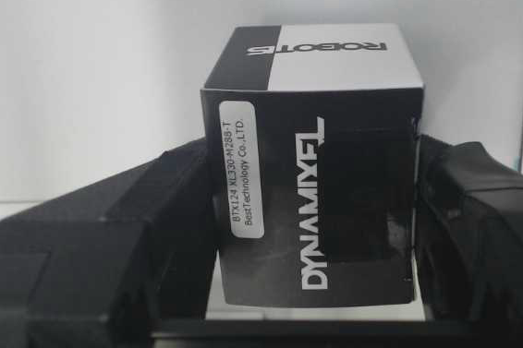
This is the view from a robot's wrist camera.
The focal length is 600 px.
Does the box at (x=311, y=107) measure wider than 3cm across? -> yes
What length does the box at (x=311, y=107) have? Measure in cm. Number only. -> 7.2
